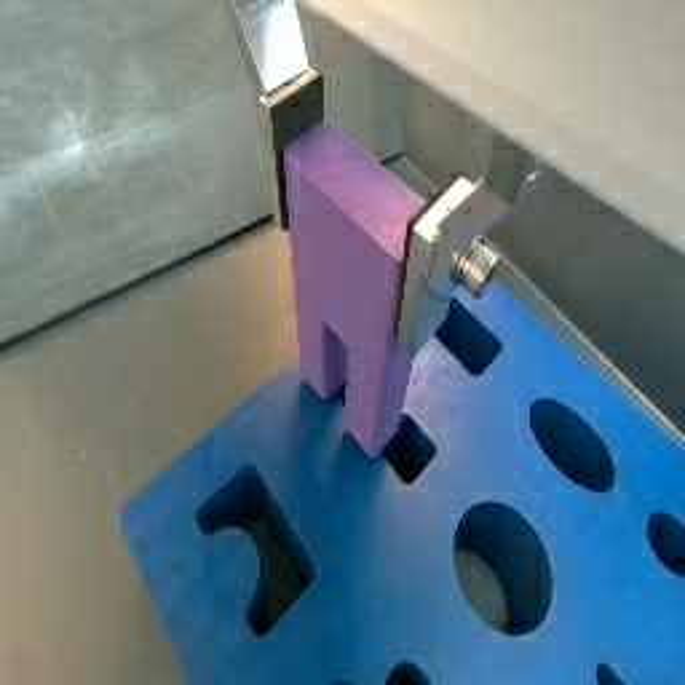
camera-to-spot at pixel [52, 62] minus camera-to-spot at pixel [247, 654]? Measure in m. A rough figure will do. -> 0.13 metres.
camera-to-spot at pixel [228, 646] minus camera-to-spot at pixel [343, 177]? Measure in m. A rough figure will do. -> 0.03 metres.
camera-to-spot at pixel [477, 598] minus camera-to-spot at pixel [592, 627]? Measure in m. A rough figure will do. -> 0.05 metres.
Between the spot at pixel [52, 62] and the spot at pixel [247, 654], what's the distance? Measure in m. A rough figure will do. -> 0.31 metres.
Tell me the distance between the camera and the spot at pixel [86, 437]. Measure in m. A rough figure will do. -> 0.25 metres.
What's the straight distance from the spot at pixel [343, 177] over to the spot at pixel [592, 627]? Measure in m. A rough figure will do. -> 0.17 metres.
